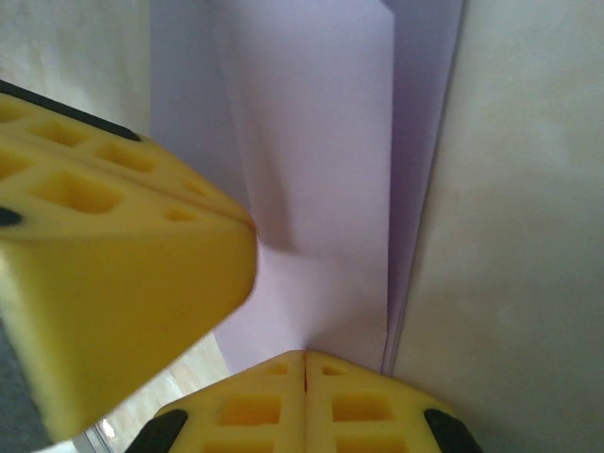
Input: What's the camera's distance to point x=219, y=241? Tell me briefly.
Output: 0.059 m.
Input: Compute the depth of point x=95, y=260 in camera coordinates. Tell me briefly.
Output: It's roughly 0.046 m from the lens.
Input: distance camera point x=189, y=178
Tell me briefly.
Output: It's roughly 0.073 m from the lens.
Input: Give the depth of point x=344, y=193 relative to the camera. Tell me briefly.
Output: It's about 0.077 m away.
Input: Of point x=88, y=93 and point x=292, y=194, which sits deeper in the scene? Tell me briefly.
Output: My answer is point x=88, y=93.
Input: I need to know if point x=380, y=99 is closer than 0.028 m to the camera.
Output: no
